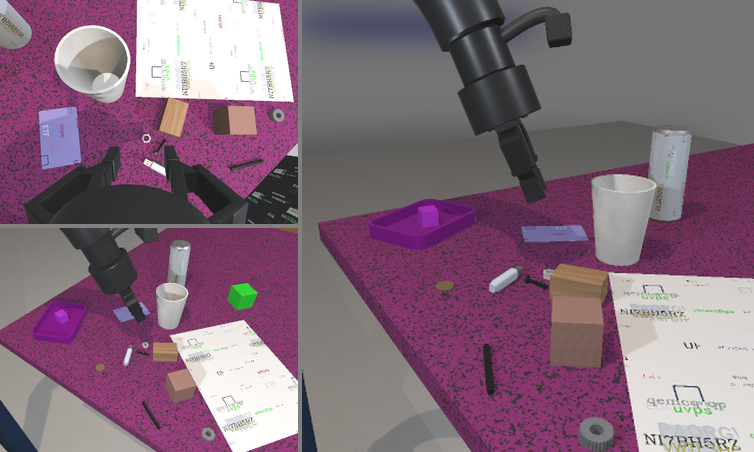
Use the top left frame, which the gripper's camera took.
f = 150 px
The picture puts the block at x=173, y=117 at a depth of 22.5 centimetres.
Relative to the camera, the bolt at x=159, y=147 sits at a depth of 23.6 centimetres.
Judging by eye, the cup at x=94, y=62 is 21.2 centimetres from the camera.
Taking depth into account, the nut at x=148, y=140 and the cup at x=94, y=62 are 13.9 centimetres apart.
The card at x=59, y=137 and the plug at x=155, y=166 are 14.9 centimetres apart.
